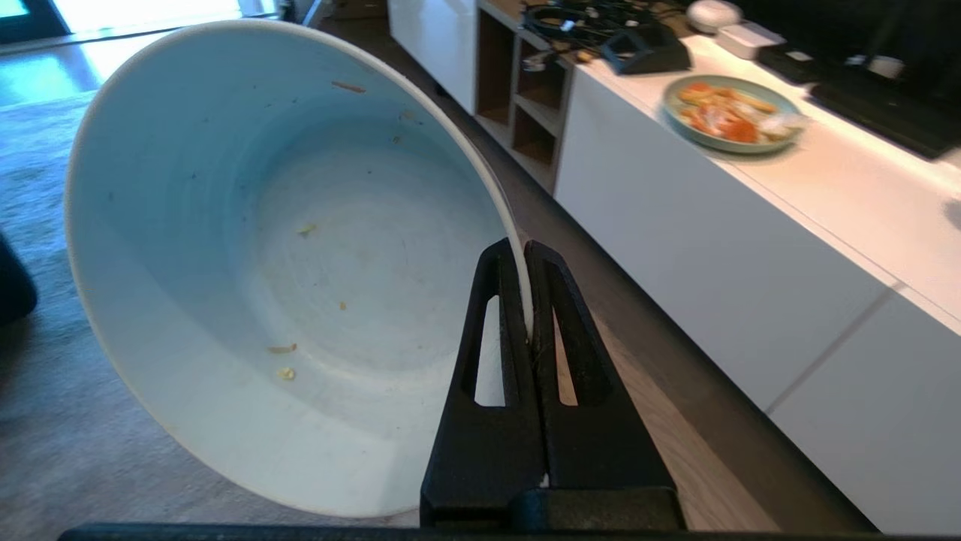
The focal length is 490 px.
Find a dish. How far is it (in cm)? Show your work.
Location: (729, 113)
Edges: (664, 99), (801, 130)
Apparent size = sqrt((801 - 664)**2 + (130 - 99)**2) = 140 px
Real size ~ 18.7 cm
Distance from the camera = focal length * real size / apparent size = 490 * 18.7 / 140 = 65.5 cm
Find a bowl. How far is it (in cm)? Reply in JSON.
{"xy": [288, 213], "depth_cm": 16.6}
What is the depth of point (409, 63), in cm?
178.6
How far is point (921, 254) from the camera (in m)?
0.54
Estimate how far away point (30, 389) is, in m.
0.84
